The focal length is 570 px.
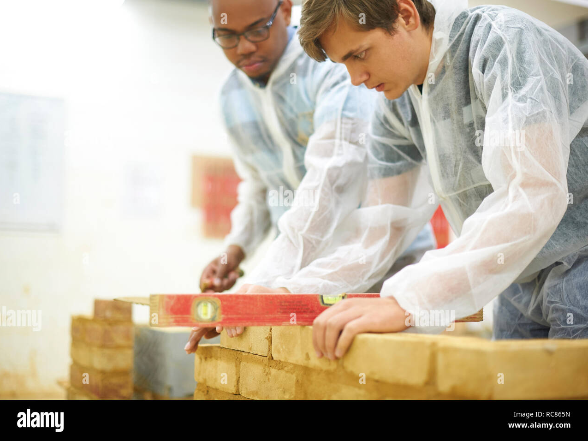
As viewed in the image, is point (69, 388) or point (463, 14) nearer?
point (463, 14)

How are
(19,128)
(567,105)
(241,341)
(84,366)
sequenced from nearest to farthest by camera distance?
(567,105) → (241,341) → (84,366) → (19,128)

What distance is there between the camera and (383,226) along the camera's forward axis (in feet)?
4.73

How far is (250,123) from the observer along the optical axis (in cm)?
199

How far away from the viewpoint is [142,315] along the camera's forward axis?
405 cm

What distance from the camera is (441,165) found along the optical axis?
127 centimetres

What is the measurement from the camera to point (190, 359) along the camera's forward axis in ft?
8.25

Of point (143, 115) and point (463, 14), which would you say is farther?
point (143, 115)

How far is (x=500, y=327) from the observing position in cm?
148

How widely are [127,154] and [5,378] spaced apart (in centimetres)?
163

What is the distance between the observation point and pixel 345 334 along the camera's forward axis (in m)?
0.92

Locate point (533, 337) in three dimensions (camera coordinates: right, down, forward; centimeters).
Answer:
(57, 28, 137)

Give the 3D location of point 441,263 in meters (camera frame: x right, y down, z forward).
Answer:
(0.24, 0.07, 0.94)

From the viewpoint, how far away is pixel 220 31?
5.66ft

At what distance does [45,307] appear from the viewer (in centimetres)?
372

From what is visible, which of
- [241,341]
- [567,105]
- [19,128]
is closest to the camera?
[567,105]

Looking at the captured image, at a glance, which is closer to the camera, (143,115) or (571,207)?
(571,207)

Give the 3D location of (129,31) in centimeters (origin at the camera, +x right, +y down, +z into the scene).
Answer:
(-113, -130, 394)

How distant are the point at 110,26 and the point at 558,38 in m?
3.37

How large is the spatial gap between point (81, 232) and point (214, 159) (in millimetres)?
1071

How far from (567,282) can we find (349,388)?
0.51m

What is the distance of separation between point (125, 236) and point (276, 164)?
7.34 feet

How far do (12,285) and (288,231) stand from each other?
2.80 meters
